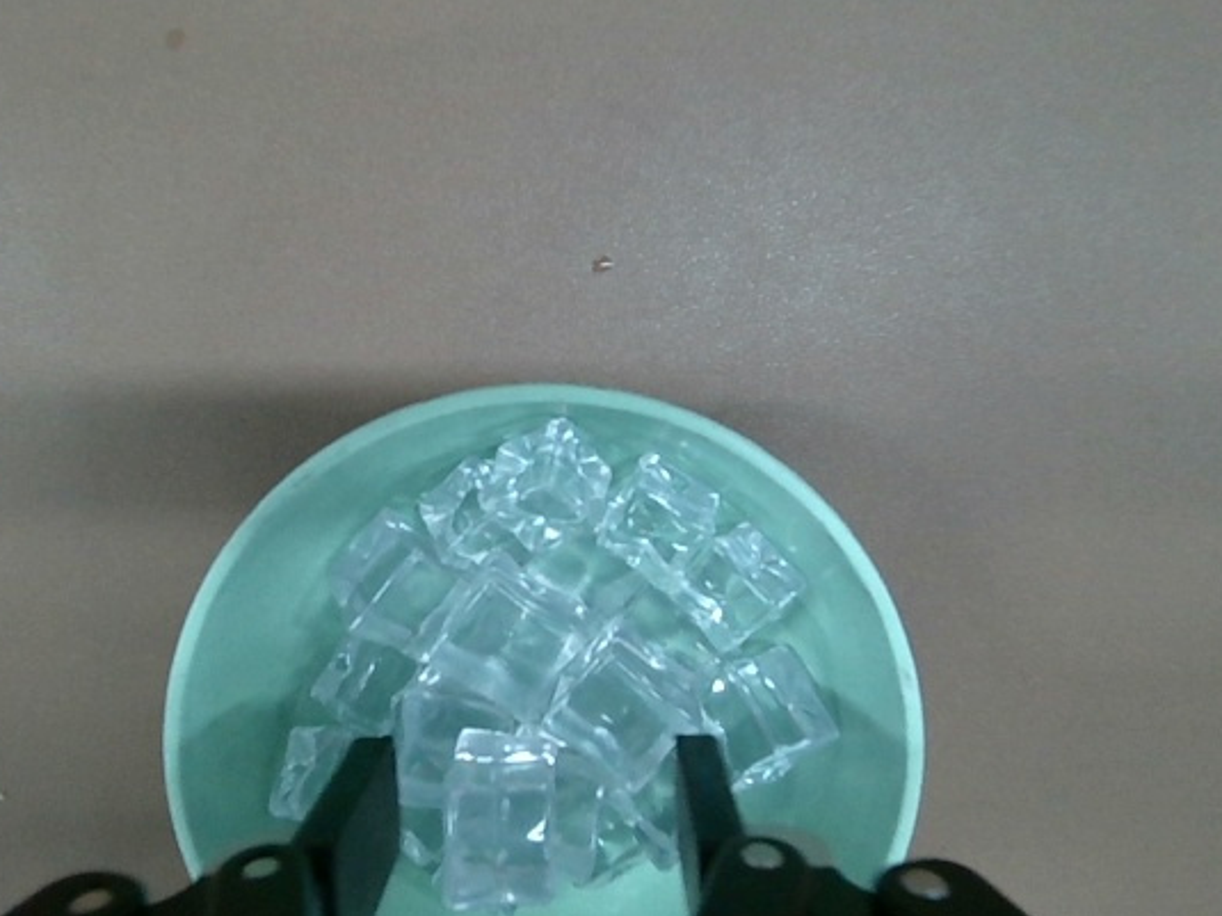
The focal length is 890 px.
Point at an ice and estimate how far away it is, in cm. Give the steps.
Position in the image: (766, 711)
Opposite edges: (744, 657), (789, 765)
Apparent size = √((789 - 744)² + (765 - 657)²) = 117 px
Physical size ≈ 2.3 cm
Distance from the camera = focal length × physical size / apparent size = 890 × 2.3 / 117 = 17.5 cm
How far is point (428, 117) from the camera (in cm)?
19.3
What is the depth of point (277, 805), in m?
0.18
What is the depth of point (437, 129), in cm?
19.4
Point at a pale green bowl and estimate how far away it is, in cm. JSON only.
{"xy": [259, 636], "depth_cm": 17.1}
